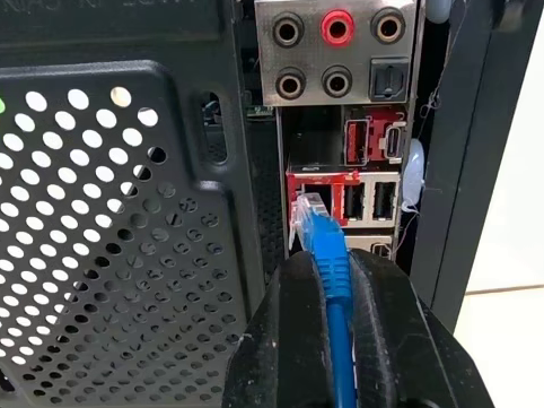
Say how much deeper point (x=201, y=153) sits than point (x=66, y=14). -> Around 0.021 m
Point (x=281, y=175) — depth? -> Around 0.133 m
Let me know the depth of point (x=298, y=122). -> Around 0.132 m
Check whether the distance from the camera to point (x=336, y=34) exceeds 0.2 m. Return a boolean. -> False
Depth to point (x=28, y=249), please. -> Around 0.144 m
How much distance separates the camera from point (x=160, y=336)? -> Around 0.172 m
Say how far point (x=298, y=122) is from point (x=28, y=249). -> Around 0.095 m
